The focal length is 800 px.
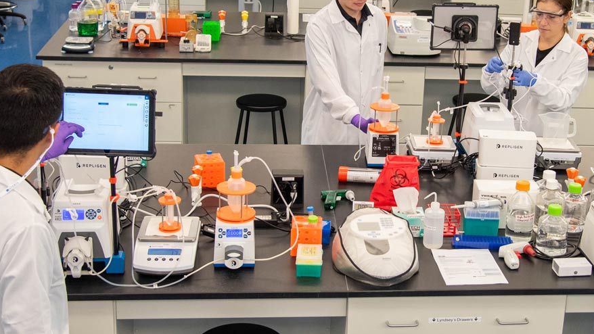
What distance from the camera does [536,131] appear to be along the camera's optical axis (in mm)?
3692

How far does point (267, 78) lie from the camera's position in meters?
5.06

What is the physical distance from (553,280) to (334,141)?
5.04 ft

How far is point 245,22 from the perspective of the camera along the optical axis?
5207 millimetres

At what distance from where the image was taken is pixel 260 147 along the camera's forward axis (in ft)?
11.0

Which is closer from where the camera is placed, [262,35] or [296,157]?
[296,157]

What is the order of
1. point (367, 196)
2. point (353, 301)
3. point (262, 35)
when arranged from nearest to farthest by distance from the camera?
1. point (353, 301)
2. point (367, 196)
3. point (262, 35)

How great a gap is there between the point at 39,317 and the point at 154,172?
1.38m

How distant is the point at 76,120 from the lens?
238 centimetres

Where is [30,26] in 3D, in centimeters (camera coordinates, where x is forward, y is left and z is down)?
(806, 270, -143)

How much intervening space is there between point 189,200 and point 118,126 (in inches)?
22.2

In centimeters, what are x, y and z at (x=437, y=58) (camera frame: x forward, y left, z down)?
(476, -83, -65)

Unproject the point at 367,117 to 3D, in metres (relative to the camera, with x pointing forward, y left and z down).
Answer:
(3.80, -0.33, -0.23)

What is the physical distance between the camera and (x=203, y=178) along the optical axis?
2.96m

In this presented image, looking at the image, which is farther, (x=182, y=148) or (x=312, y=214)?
(x=182, y=148)

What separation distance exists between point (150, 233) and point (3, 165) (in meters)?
0.75

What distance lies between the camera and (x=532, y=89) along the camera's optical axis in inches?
138

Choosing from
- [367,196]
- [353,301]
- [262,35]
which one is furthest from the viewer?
[262,35]

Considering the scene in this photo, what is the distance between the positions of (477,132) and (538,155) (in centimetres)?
27

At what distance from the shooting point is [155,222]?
253cm

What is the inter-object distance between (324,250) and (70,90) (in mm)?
938

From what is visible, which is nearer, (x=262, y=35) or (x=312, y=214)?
(x=312, y=214)

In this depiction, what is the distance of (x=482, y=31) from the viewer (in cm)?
379
